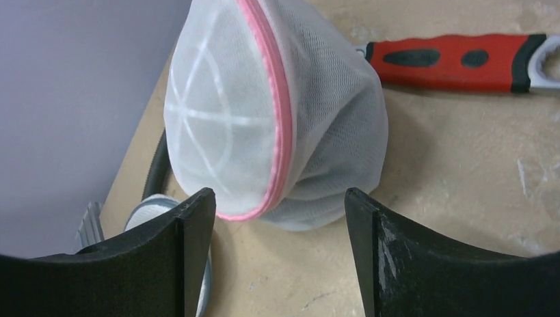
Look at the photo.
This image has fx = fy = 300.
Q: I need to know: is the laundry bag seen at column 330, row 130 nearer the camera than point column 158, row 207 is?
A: Yes.
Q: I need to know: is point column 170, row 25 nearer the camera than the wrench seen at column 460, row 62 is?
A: No.
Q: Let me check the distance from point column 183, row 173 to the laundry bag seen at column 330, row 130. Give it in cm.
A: About 11.6 centimetres.
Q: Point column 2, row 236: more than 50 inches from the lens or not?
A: No.
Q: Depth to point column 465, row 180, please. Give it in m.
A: About 0.179 metres.
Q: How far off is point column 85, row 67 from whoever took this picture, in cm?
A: About 50.3 centimetres.
